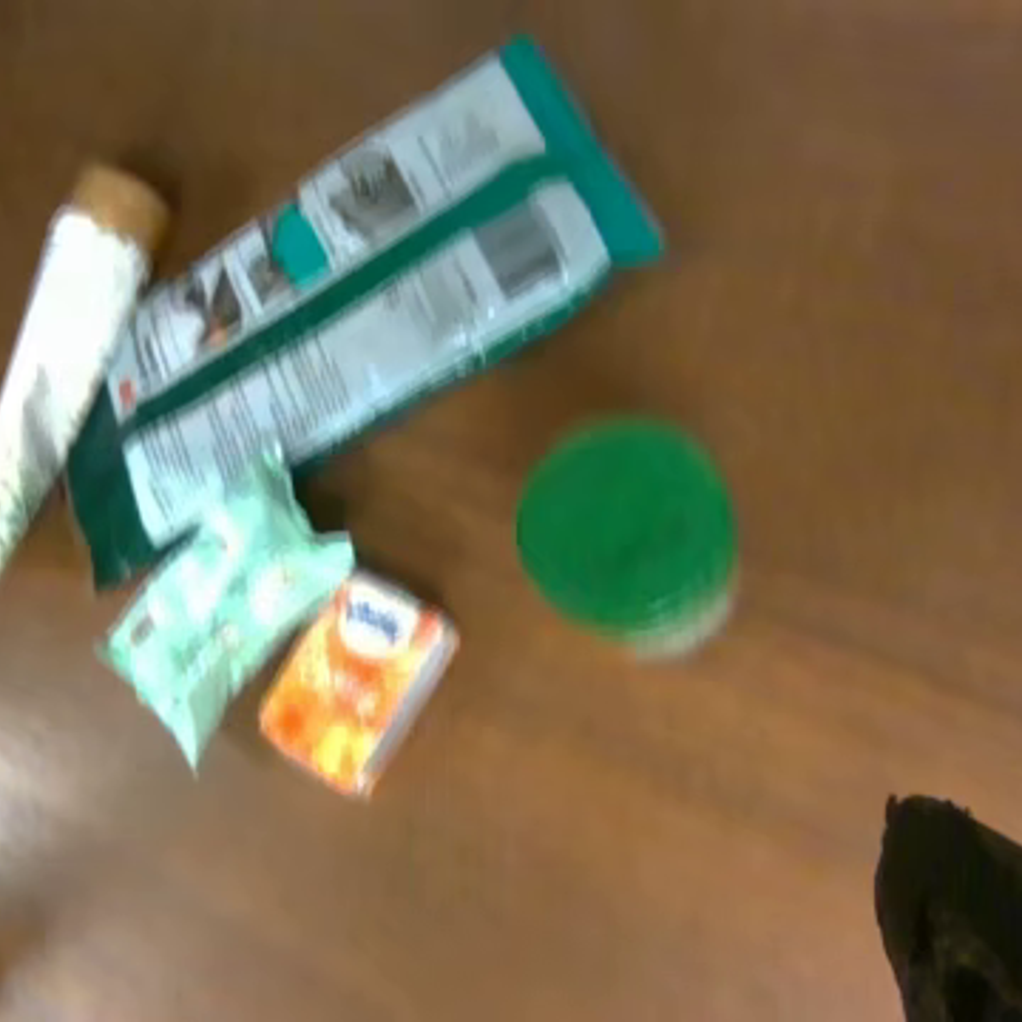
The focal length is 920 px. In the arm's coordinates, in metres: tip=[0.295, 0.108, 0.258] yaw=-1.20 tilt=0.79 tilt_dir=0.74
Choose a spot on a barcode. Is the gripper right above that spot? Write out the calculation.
Barcode: at (518, 251)
Where the gripper would land: (648, 806)
Offset right in the image ~ -0.037 m
Offset up in the image ~ 0.224 m
Image right, in the arm's axes = (cos(yaw), sin(yaw)) = (cos(-1.20), sin(-1.20)) = (0.362, -0.932)
Image up, in the arm's axes = (-sin(yaw), cos(yaw)) = (0.932, 0.362)
Move = offset right * image right + offset up * image up = -0.037 * (0.362, -0.932) + 0.224 * (0.932, 0.362) = (0.195, 0.116) m
Target = tip + move = (0.295, 0.108) + (0.195, 0.116) = (0.490, 0.224) m
Distance to move = sqrt(0.195**2 + 0.116**2) = 0.227 m
Lined up (within 0.02 m)? 0.227 >= 0.02, so no
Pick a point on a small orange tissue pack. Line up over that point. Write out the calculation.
Small orange tissue pack: at (373, 651)
Where the gripper would land: (648, 806)
Offset right in the image ~ -0.099 m
Offset up in the image ~ 0.057 m
Image right, in the arm's axes = (cos(yaw), sin(yaw)) = (cos(-1.20), sin(-1.20)) = (0.362, -0.932)
Image up, in the arm's axes = (-sin(yaw), cos(yaw)) = (0.932, 0.362)
Move = offset right * image right + offset up * image up = -0.099 * (0.362, -0.932) + 0.057 * (0.932, 0.362) = (0.017, 0.113) m
Target = tip + move = (0.295, 0.108) + (0.017, 0.113) = (0.312, 0.221) m
Distance to move = sqrt(0.017**2 + 0.113**2) = 0.114 m
Lined up before moving (within 0.02 m)? 0.114 >= 0.02, so no
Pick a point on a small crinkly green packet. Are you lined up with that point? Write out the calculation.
Small crinkly green packet: at (254, 572)
Where the gripper would land: (648, 806)
Offset right in the image ~ -0.146 m
Offset up in the image ~ 0.089 m
Image right, in the arm's axes = (cos(yaw), sin(yaw)) = (cos(-1.20), sin(-1.20)) = (0.362, -0.932)
Image up, in the arm's axes = (-sin(yaw), cos(yaw)) = (0.932, 0.362)
Move = offset right * image right + offset up * image up = -0.146 * (0.362, -0.932) + 0.089 * (0.932, 0.362) = (0.030, 0.168) m
Target = tip + move = (0.295, 0.108) + (0.030, 0.168) = (0.325, 0.276) m
Distance to move = sqrt(0.030**2 + 0.168**2) = 0.171 m
Lined up (within 0.02 m)? 0.171 >= 0.02, so no
